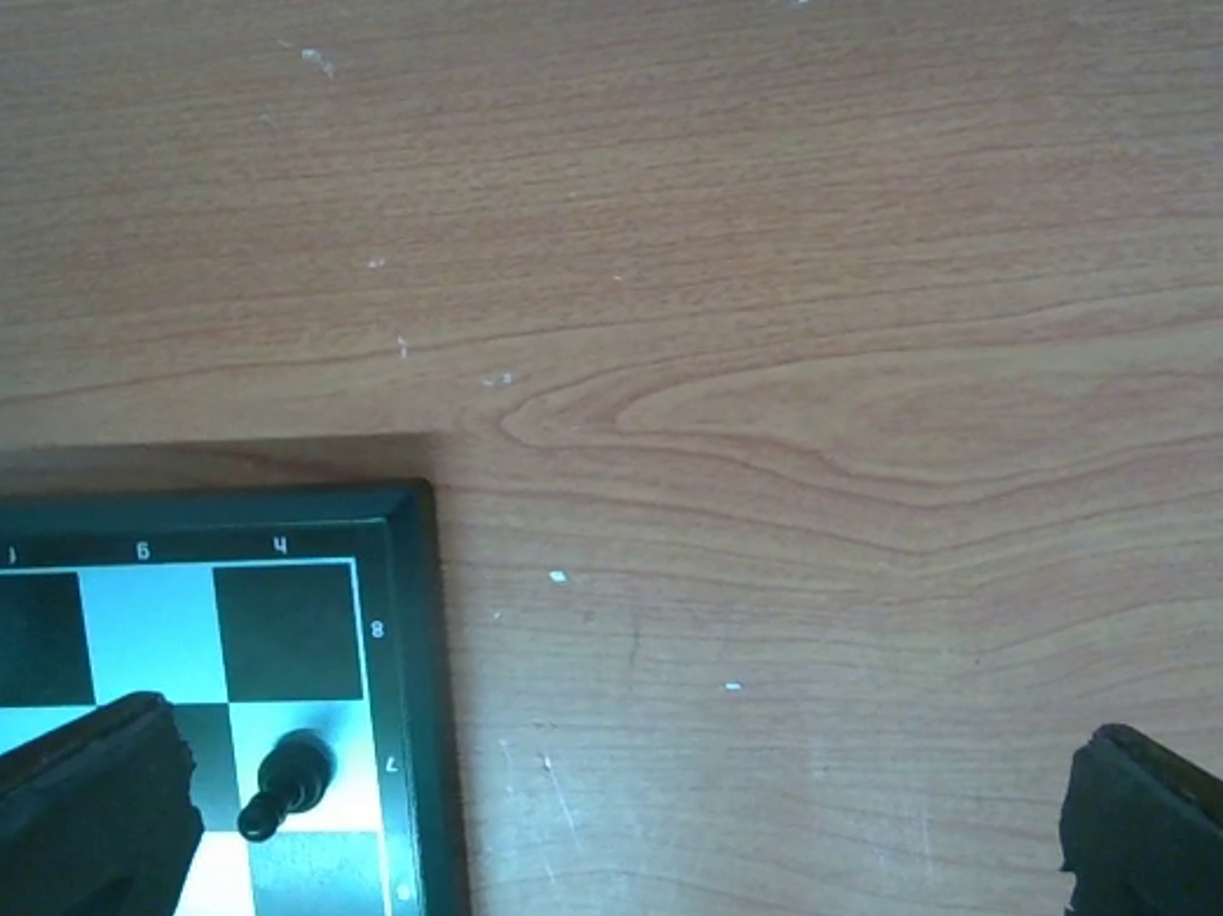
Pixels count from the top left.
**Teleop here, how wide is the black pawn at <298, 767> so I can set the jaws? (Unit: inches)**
0.6 in wide.

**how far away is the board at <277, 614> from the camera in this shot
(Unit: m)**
Depth: 0.202 m.

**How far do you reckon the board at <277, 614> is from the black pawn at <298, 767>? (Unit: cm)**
Around 3.4 cm, point to point.

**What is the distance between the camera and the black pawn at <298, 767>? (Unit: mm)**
203 mm from the camera.

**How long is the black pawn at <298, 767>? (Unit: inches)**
That's around 1.0 in.

